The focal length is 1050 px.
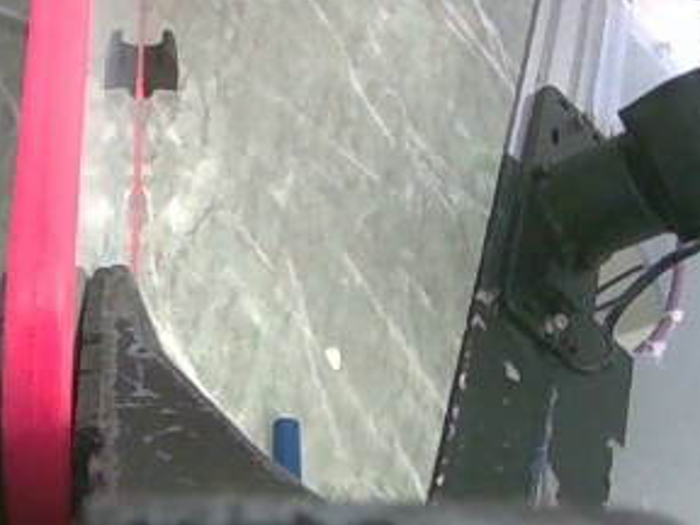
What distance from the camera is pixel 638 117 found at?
609 millimetres

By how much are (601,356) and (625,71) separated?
0.274 m

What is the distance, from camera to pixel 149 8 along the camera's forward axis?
0.496 metres

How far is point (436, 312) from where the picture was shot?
1.883ft

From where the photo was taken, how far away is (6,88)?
415mm

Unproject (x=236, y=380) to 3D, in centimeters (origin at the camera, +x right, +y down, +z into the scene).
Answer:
(-5.0, 5.0, 45.8)

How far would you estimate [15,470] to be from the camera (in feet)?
0.264

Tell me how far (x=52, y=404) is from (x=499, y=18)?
0.681m

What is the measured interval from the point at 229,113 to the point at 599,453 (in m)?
0.280

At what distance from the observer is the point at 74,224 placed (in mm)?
97

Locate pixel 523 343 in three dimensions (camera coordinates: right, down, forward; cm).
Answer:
(9.0, 4.3, 61.3)

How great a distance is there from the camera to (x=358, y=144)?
0.577 m

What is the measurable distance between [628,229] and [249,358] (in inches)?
10.50

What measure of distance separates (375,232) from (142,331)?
1.468 ft

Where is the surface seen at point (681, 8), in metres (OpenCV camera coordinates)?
(0.256, -0.203, 0.890)

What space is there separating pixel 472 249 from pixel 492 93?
0.127 m

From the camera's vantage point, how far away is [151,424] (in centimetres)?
8.9

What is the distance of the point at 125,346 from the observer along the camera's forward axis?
0.108m
